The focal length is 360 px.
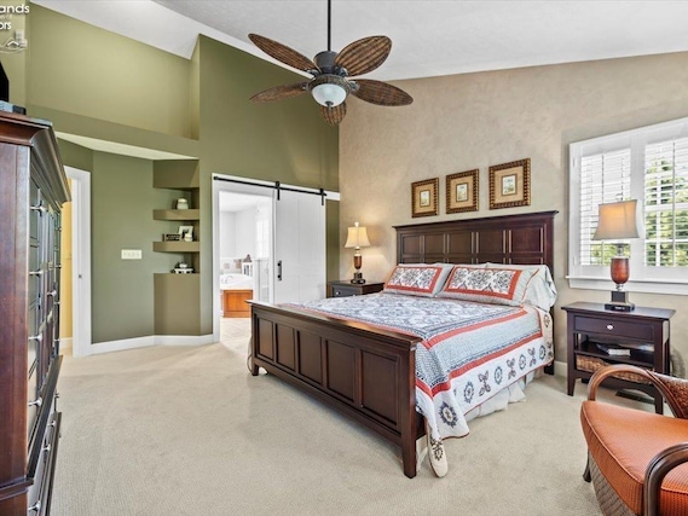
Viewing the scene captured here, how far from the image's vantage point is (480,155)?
403 centimetres

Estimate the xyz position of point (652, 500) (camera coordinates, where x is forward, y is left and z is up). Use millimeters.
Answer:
(1047, -936, -736)

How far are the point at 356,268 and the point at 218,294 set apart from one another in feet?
6.46

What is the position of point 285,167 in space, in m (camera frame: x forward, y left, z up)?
(5.47, 0.87, 1.37)

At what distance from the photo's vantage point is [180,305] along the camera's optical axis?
188 inches

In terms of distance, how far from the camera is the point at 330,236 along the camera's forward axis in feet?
19.7

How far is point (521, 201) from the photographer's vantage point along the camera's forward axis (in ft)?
12.0

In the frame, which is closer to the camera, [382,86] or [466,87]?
[382,86]

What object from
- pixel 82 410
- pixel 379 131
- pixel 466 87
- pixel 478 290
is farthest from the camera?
pixel 379 131

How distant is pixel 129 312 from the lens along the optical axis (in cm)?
464

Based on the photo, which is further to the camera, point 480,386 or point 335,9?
point 335,9

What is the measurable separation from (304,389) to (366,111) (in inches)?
169

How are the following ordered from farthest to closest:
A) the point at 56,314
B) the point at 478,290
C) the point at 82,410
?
the point at 478,290
the point at 82,410
the point at 56,314

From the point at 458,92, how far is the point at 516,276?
2.35 meters

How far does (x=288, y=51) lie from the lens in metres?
2.42

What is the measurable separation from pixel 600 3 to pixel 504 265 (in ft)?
7.38

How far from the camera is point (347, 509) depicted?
1642 millimetres

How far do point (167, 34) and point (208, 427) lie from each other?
4.69 metres

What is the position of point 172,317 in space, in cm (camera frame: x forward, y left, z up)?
(478, 224, -78)

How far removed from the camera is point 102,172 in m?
4.41

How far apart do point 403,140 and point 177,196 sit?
319 centimetres

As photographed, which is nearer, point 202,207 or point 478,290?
point 478,290

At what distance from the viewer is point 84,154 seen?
424 centimetres
